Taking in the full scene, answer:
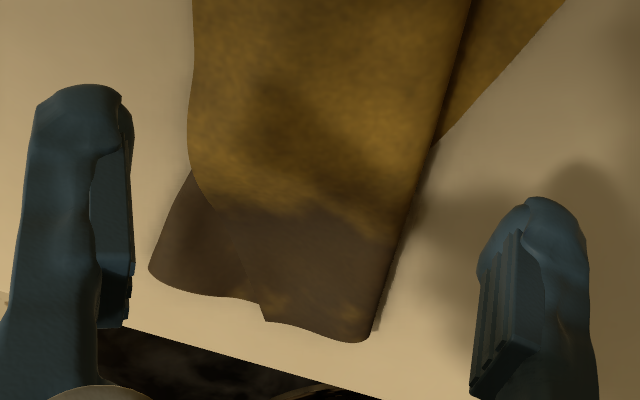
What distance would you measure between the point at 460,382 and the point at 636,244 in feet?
0.30

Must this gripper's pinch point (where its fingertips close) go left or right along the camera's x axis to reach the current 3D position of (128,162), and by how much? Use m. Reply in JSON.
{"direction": "left", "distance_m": 0.032}

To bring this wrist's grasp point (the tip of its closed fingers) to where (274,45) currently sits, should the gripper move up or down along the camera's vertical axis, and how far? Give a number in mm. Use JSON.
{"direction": "up", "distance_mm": 36}

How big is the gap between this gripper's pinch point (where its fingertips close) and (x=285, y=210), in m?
0.07

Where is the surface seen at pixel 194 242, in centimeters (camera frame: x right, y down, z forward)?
(-4.1, 1.4, 20.2)

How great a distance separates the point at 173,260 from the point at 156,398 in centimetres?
31.3

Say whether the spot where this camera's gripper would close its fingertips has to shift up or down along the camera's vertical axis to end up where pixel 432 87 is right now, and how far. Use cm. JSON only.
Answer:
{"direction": "up", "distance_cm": 2.6}

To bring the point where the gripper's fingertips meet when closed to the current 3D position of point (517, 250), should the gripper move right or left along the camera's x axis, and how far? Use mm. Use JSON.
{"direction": "right", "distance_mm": 36}

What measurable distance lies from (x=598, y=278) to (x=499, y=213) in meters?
0.05

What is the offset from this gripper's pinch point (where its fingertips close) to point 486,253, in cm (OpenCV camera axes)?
(3.4, 1.4, 0.2)

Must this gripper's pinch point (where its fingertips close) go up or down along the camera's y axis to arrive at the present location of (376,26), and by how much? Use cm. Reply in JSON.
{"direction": "up", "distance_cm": 4.0}

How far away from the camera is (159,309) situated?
231mm

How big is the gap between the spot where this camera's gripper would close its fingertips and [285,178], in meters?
0.06

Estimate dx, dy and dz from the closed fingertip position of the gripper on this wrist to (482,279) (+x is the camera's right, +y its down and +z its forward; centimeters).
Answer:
(3.3, 1.9, 0.1)

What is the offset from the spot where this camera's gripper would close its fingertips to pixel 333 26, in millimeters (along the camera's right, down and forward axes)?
(3, -40, 29)

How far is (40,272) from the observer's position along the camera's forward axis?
79 millimetres

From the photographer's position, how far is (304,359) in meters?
0.25

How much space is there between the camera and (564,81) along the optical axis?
17.1 centimetres

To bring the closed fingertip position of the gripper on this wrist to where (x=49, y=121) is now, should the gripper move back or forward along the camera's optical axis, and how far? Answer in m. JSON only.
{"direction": "back", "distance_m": 0.025}

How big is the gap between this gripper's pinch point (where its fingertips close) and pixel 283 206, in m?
0.07
